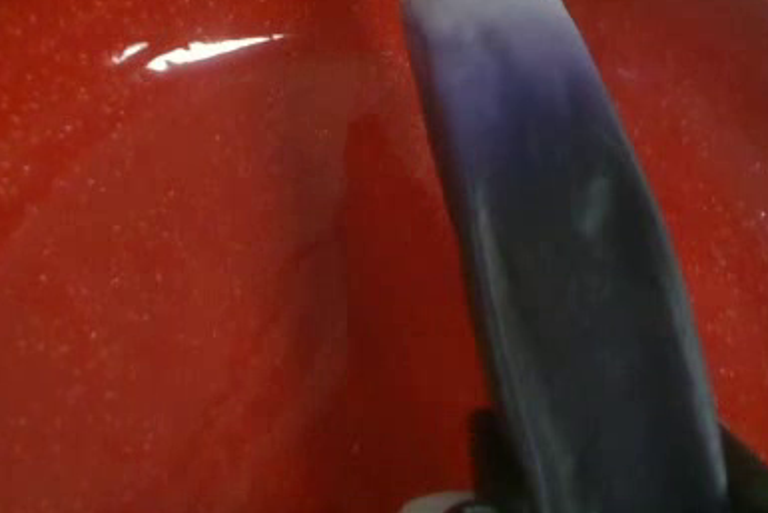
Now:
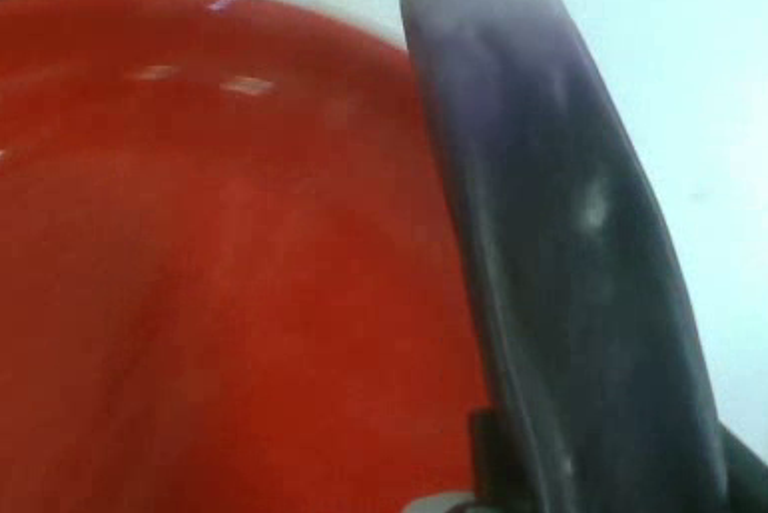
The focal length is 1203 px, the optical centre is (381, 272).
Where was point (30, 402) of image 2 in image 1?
[250, 373]
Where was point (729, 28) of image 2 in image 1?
out of view
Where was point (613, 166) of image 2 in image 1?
moved
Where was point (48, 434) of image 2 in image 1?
[267, 420]
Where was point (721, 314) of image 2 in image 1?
out of view
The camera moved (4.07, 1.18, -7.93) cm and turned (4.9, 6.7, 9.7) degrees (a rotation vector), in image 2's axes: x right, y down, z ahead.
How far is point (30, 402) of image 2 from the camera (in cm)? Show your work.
Match in image 1: (250, 373)
Lens distortion: small
Corrected for the turn = (250, 373) rotated by (-4.9, -6.7, -9.7) degrees = (132, 514)
Parallax in y = 514 − 402 = 112 px
Pixels from centre = 514 − 272 = 242 px
Depth = (focal length × move down − pixels from centre × move ahead) ÷ parallax = (1203 × 1.18 − 242 × (-7.93)) ÷ 112 = (1419.54 − (-1919.06)) ÷ 112 = 3338.6 ÷ 112 = 29.8 cm
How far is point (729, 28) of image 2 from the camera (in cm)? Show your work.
Match in image 1: out of view, so can't triangulate
Depth ≈ 44.4 cm
